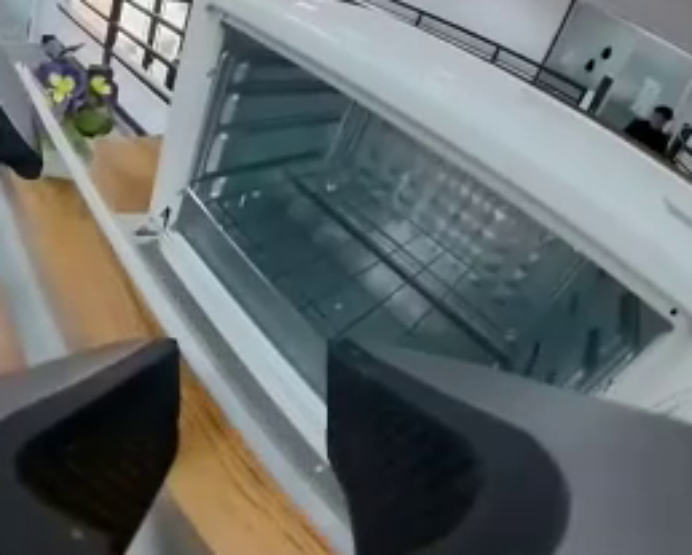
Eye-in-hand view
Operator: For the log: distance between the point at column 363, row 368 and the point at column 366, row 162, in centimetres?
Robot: They're about 41.9 cm apart.
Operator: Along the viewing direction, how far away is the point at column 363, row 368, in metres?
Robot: It's 0.105 m away.
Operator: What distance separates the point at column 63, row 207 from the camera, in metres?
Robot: Estimated at 0.357 m.
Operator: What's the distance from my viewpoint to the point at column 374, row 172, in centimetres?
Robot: 49.0 cm, roughly.
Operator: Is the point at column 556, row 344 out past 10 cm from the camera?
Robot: Yes
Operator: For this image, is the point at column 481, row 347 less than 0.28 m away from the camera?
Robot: No
